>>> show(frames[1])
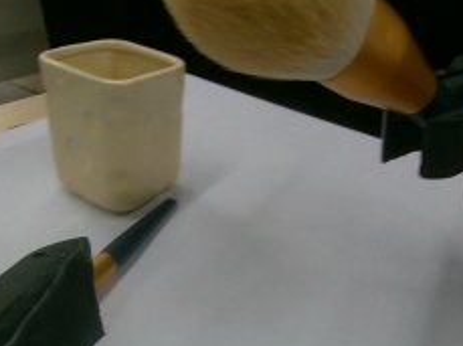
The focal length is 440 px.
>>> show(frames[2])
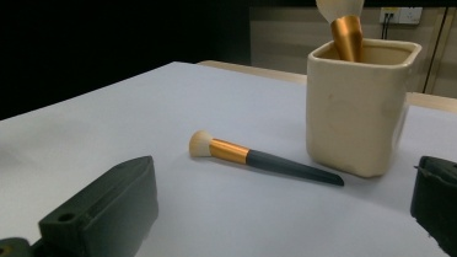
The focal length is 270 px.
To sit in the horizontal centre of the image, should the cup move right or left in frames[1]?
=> right
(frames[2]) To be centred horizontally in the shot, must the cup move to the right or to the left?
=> left
